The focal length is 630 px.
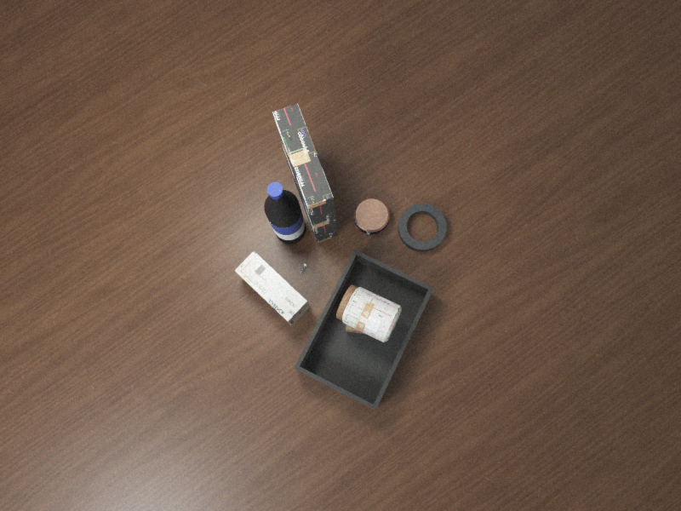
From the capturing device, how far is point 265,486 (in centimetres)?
140.1

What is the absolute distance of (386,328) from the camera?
4.373ft

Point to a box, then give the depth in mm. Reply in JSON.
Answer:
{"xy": [272, 288], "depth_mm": 1404}

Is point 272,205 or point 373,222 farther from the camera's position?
point 373,222

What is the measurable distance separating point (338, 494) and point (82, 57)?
1.269 metres

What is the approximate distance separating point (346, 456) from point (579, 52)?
45.69 inches

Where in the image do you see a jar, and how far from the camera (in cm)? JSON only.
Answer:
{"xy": [369, 312], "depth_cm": 134.0}

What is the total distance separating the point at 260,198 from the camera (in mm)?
1548

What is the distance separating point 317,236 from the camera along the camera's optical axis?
146.4 centimetres

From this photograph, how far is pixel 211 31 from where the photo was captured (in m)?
1.651

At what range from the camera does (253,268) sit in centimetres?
141.5

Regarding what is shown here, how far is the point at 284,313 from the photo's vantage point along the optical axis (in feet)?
4.564

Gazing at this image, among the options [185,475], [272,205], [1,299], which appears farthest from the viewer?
[1,299]

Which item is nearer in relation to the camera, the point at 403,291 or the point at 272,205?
the point at 272,205

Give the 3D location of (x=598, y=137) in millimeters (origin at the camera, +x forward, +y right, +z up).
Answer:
(1560, 642, 293)

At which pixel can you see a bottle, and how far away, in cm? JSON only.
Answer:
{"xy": [284, 214], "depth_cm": 131.6}

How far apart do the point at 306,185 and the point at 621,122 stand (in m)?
0.860

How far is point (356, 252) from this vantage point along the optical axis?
4.709 ft

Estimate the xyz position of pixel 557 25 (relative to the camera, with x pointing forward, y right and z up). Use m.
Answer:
(1.630, 0.564, 0.597)

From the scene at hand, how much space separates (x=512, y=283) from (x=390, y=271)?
0.992ft

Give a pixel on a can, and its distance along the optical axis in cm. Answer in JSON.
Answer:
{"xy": [371, 215], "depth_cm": 149.5}
